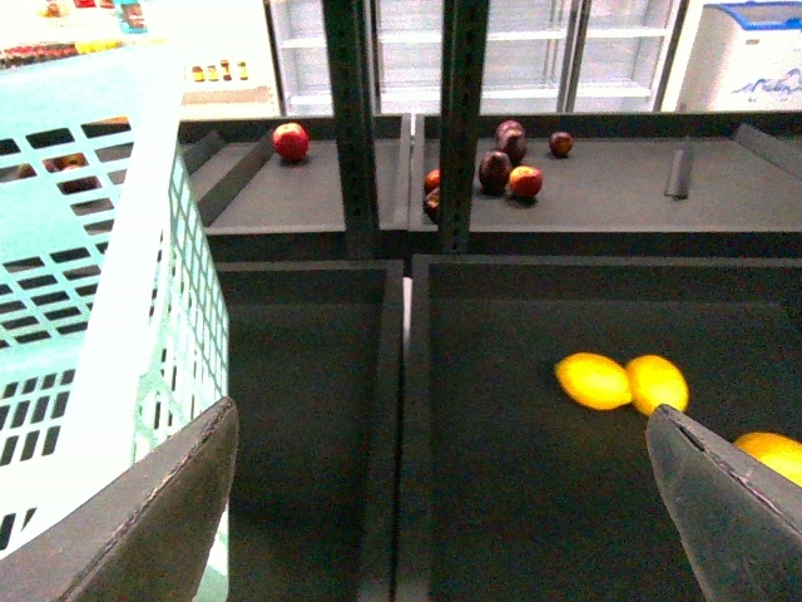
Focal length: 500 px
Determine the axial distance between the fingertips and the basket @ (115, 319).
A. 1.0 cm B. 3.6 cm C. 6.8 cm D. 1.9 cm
C
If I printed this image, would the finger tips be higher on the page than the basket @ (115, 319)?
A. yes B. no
B
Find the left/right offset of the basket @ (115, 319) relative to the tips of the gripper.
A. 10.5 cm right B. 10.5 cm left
B
